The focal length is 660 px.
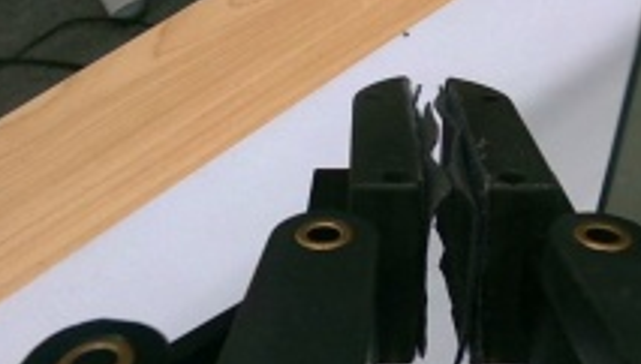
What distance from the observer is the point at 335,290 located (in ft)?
0.225

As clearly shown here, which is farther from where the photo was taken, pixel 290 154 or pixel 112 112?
pixel 112 112

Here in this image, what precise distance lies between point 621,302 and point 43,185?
0.255 m

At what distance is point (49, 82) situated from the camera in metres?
1.266

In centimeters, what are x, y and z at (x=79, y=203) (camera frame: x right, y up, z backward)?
(-9.3, -0.8, -26.5)

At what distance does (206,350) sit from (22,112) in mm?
262

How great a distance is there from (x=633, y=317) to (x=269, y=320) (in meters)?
0.035

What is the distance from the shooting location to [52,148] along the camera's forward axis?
28.3 cm

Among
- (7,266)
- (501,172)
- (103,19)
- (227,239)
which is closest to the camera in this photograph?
(501,172)

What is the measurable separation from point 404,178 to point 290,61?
0.203 m

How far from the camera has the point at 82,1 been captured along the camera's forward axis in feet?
4.468

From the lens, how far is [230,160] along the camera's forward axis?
0.768 feet

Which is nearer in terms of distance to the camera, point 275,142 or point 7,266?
point 275,142

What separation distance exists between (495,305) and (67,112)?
0.818 feet

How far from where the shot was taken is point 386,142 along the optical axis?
0.094m

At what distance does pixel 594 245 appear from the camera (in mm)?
71

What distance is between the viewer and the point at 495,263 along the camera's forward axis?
81 millimetres

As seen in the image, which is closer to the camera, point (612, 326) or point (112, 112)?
point (612, 326)

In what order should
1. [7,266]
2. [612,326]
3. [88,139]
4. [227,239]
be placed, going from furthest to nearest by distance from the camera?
[88,139] > [7,266] > [227,239] > [612,326]

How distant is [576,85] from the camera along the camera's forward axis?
219 millimetres

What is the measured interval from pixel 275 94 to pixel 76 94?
0.091 metres

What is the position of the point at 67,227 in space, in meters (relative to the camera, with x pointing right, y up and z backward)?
(-0.096, -0.017, -0.260)

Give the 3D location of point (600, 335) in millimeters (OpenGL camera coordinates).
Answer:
(26, -14, -59)
